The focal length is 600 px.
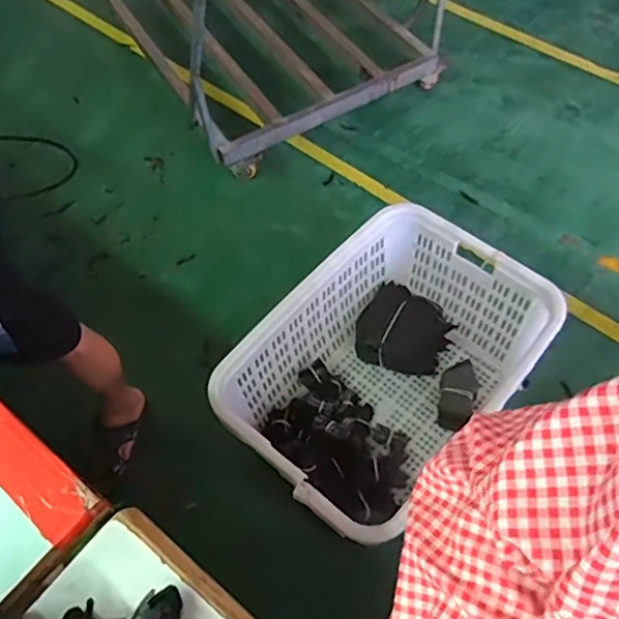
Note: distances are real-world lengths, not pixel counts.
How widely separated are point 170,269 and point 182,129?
58.1 centimetres

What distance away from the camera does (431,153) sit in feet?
6.12

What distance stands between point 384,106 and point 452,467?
181.9cm

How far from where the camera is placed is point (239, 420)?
111.1cm

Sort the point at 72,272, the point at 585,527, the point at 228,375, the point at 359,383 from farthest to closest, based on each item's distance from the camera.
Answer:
the point at 72,272
the point at 359,383
the point at 228,375
the point at 585,527

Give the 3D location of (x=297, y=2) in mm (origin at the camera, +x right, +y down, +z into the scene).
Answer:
(-41, -1066, 2080)

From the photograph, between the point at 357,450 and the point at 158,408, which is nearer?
the point at 357,450

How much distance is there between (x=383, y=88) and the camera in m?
1.86

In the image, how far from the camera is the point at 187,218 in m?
1.78

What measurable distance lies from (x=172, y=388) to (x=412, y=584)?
116.3 centimetres

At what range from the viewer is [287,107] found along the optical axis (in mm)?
2132

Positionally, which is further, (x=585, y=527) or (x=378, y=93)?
(x=378, y=93)

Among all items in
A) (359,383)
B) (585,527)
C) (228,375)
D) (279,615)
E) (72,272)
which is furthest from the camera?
(72,272)

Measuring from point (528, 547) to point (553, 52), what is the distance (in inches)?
87.12

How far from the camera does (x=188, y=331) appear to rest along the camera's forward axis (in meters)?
1.56

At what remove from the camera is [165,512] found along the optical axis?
1.43m

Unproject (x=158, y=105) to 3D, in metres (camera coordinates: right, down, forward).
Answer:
(-0.515, -0.700, 2.050)

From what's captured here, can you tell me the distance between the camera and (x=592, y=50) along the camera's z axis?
6.632ft

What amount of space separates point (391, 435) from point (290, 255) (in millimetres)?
623

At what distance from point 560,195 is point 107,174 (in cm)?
138.9

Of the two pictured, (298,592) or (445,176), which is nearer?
(298,592)

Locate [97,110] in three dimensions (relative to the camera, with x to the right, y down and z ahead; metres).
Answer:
(-0.736, -0.693, 2.084)

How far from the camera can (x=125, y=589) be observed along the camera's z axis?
592mm
